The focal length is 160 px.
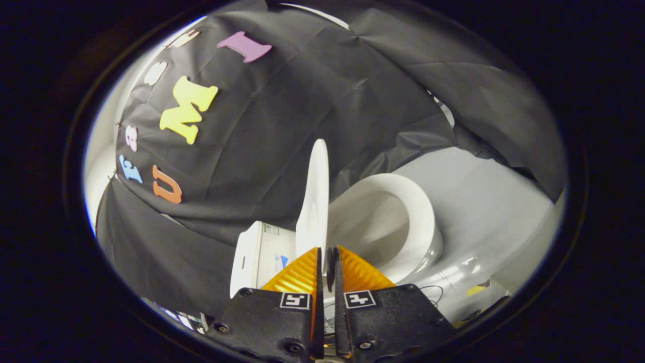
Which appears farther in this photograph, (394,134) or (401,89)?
(394,134)

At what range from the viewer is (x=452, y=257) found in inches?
16.33

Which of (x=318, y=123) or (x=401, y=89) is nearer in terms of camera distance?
(x=401, y=89)

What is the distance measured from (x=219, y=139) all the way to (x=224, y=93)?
308 mm

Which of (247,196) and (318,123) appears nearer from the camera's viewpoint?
(318,123)

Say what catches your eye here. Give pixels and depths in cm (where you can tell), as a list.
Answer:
- pale grey floor (484, 201)
- thin dark cable (440, 292)
- open bowl (378, 227)
- white tank (252, 257): 42.7 cm

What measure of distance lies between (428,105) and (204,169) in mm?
1405

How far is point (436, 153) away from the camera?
79.5 cm

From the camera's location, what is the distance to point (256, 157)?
885 mm

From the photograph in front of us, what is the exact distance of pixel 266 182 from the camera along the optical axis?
3.333ft

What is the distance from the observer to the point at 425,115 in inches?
28.60

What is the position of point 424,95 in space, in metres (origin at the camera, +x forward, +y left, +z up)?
(0.603, -0.509, 0.533)

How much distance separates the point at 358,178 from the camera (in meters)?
1.195

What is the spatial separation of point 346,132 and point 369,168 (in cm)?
36.8

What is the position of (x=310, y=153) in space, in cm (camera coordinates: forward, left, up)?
(96.7, 10.0, 21.1)

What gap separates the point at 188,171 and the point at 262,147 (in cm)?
57.6

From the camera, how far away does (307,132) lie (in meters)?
0.872

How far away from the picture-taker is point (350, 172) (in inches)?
45.07
